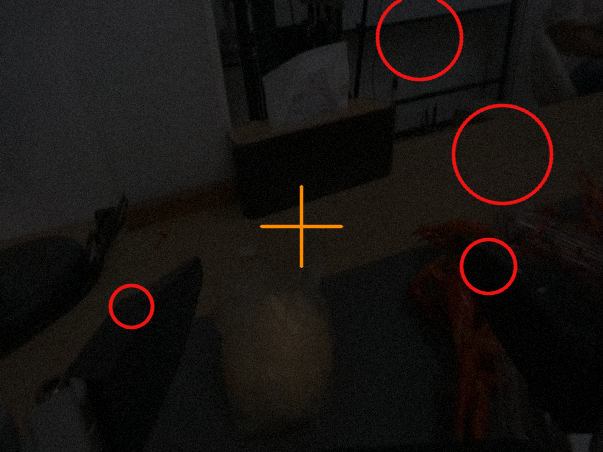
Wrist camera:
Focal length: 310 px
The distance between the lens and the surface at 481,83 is 269 centimeters.
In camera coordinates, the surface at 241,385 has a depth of 17 centimeters.
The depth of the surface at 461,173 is 42 centimeters.
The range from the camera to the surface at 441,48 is 251 centimeters.
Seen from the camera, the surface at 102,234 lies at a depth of 38 centimeters.
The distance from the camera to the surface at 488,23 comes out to 252 centimeters.
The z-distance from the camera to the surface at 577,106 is 56 centimeters.
